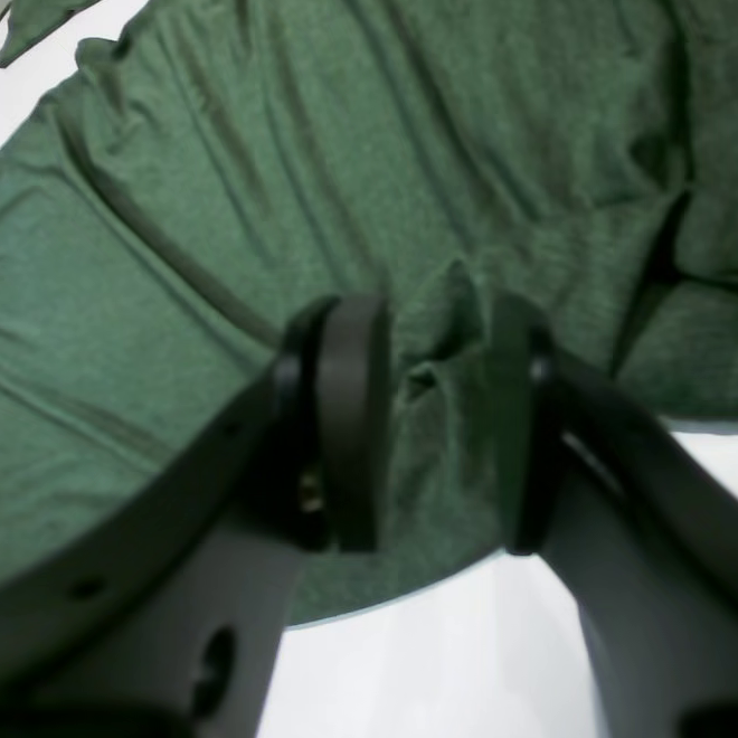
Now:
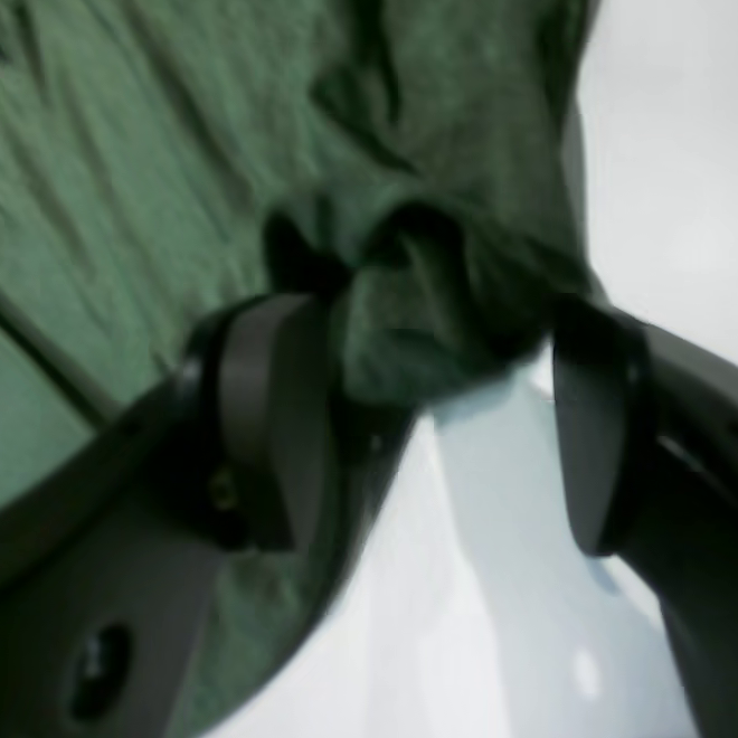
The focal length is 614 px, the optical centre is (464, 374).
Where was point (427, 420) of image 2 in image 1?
hidden
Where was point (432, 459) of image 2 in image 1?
hidden
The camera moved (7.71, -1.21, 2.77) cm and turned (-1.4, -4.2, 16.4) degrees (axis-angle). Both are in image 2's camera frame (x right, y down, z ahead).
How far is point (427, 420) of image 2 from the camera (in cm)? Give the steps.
In image 1: hidden, so can't triangulate
Depth by eye: about 15.4 cm
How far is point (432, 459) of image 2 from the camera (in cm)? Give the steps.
In image 1: hidden, so can't triangulate
Depth by eye: about 15.3 cm
